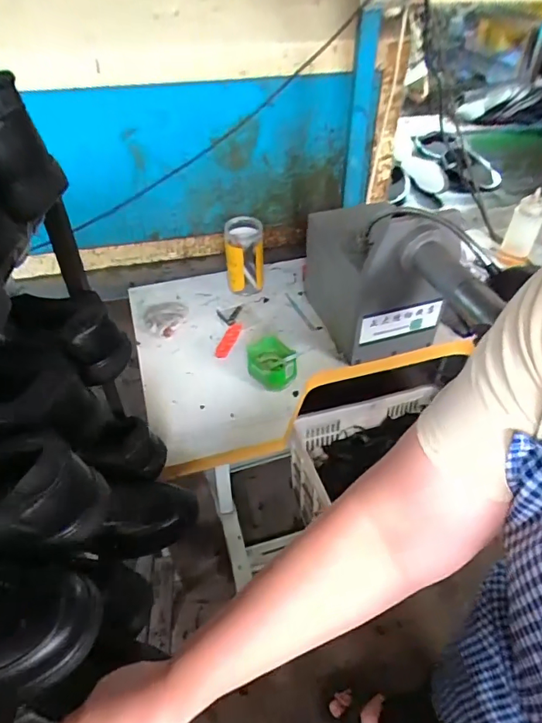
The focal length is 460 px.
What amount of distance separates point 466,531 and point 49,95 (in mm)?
1302

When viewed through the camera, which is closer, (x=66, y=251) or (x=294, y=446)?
(x=66, y=251)

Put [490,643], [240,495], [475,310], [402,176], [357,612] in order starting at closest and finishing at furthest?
[357,612] < [490,643] < [475,310] < [240,495] < [402,176]

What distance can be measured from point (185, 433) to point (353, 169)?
77.3cm

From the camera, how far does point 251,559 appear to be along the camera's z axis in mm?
1480

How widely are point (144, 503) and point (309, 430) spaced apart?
0.96 metres

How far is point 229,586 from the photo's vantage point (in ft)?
4.35

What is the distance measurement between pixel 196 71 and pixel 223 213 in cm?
37.2

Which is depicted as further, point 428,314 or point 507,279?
point 428,314

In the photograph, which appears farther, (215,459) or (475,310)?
(215,459)

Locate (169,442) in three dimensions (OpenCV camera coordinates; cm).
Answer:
(-17.6, 14.0, 80.3)

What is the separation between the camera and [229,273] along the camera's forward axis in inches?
43.76

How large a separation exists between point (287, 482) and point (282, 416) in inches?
36.60

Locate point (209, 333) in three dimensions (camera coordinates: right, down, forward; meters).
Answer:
(-0.140, -0.064, 1.065)

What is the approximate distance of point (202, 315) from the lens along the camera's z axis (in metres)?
1.12

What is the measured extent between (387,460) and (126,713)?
11.59 inches

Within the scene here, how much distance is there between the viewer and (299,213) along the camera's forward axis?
4.402 ft

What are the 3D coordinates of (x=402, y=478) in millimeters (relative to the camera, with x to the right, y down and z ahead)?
(99, 88, 349)

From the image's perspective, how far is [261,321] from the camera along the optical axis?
1.07 meters

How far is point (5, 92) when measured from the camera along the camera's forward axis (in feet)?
1.17

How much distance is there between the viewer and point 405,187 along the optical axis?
189.1cm

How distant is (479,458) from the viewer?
0.30m

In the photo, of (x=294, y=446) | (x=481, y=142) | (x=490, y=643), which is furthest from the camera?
(x=481, y=142)
